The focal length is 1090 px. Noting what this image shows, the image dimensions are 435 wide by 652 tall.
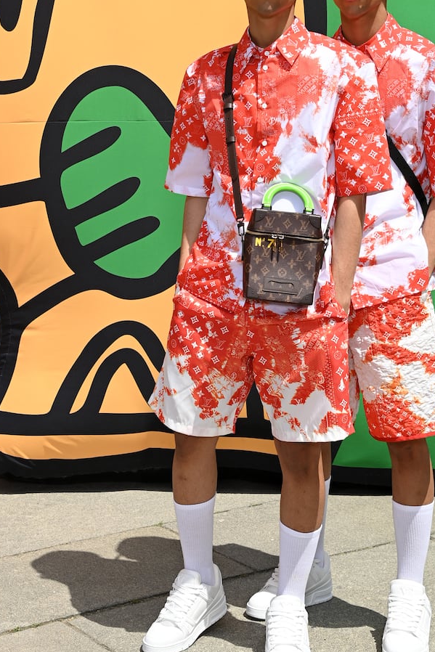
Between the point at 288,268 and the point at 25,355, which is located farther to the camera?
the point at 25,355

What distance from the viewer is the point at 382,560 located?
3.20m

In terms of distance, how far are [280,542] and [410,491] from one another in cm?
35

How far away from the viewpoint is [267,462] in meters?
3.76

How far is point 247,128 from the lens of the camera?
239cm

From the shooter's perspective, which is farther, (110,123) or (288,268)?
(110,123)

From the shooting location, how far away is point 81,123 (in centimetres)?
372

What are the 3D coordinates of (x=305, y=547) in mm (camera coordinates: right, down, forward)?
(204, 512, 2537)

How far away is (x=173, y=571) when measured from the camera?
3.12 meters

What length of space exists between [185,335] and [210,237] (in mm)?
233

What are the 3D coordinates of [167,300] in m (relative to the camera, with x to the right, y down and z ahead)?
(-0.17, -0.09, 3.74)

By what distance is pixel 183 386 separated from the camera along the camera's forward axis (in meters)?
2.52

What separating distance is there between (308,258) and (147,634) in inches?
38.7

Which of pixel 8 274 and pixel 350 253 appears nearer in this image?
pixel 350 253

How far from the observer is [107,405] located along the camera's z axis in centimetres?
377

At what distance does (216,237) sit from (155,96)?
136 cm

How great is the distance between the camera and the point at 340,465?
373cm

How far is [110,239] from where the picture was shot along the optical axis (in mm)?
3747

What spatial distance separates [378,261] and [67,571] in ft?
4.25

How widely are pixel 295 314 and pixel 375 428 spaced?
1.31ft

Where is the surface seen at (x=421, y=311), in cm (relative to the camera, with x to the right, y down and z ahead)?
(48, -4, 257)
